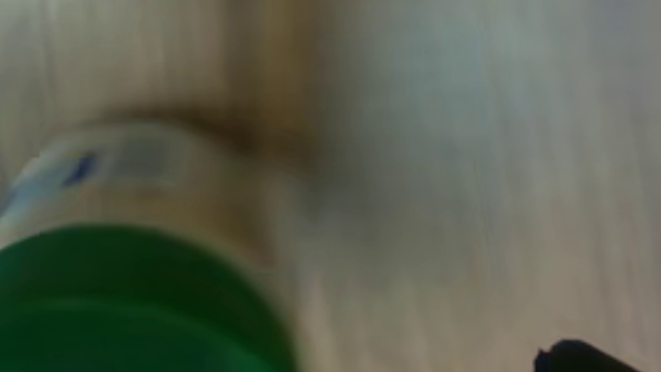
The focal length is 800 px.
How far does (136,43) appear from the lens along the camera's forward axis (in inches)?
7.06

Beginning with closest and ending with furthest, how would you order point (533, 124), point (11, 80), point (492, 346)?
point (11, 80) < point (533, 124) < point (492, 346)

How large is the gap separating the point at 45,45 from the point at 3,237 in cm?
6.3

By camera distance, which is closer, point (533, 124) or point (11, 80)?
point (11, 80)

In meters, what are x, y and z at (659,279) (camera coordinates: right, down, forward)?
(0.078, 0.022, 0.222)

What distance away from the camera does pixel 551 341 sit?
0.224 m

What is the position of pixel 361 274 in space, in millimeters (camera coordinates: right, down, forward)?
(7, 22, 210)

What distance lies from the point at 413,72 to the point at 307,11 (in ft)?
0.095

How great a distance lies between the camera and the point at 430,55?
7.55 inches

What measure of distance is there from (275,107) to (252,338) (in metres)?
0.082

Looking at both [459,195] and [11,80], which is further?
[459,195]

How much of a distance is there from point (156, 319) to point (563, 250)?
130 mm

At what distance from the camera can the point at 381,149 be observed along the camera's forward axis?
7.81 inches

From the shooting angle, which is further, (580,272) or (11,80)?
(580,272)

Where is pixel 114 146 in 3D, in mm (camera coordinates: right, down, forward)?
(-45, -8, 166)

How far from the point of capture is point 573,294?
22.0 centimetres

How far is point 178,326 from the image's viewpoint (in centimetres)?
11.3

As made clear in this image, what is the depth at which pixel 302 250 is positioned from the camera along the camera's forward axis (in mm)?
205

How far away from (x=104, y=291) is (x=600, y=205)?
13.9cm

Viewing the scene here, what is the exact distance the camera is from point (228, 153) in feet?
0.616

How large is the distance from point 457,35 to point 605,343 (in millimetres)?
90

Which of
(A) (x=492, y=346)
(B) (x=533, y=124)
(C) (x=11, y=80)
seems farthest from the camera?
(A) (x=492, y=346)

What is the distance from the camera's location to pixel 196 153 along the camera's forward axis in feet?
0.571
